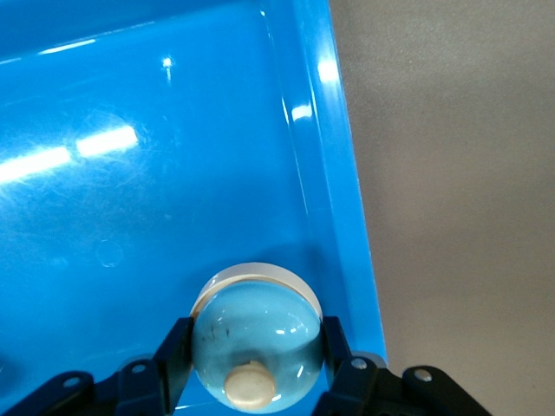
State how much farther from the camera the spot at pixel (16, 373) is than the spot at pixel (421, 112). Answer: About 3.0 centimetres.
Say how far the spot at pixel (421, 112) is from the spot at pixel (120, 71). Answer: About 15.4 centimetres.
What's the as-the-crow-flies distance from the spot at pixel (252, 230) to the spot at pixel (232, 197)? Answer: About 2.1 centimetres.
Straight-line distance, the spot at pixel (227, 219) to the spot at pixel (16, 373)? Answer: About 16.4 centimetres.
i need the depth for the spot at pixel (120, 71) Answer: About 16.6 centimetres.
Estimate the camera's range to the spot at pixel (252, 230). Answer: About 18.4 centimetres.
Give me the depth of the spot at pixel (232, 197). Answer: About 18.0 centimetres.
